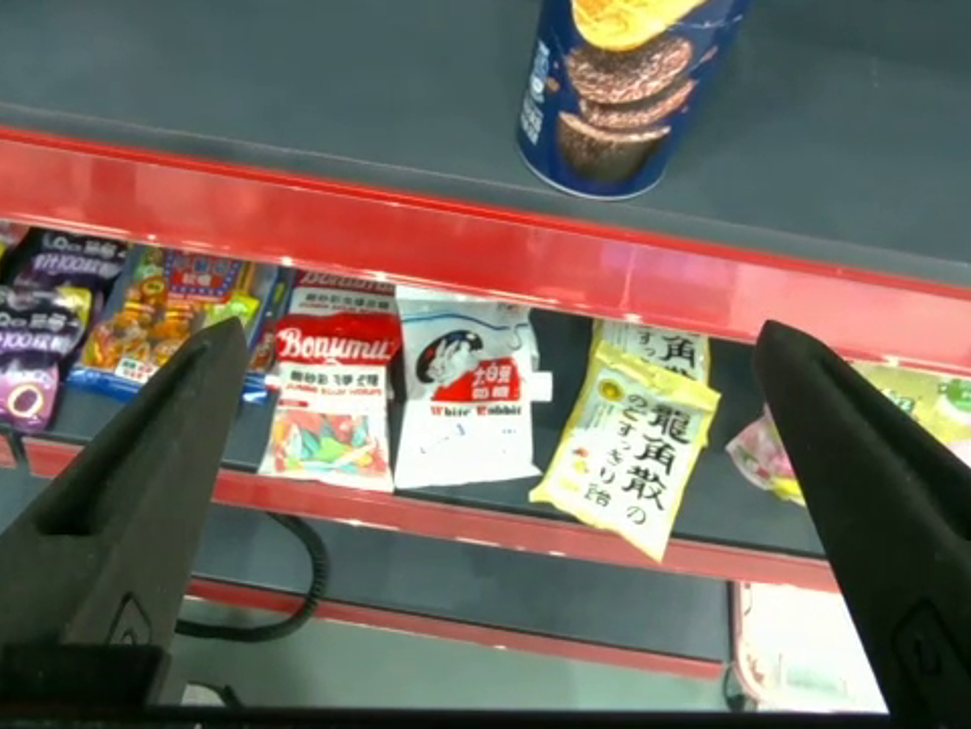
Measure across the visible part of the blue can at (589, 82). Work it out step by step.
Actual span ≈ 5.7 cm
Edges: (531, 71), (692, 103)
Span in pixels = √((692 - 531)² + (103 - 71)²) = 164 px
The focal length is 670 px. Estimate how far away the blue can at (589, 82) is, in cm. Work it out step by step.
Distance from the camera = focal length · actual span / span in pixels = 670 · 5.7 / 164 = 23.3 cm
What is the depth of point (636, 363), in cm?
70.8
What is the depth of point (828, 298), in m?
0.280
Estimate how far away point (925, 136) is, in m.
0.309
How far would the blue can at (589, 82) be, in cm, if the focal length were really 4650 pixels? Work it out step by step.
Distance from the camera = focal length · actual span / span in pixels = 4650 · 5.7 / 164 = 161.6 cm
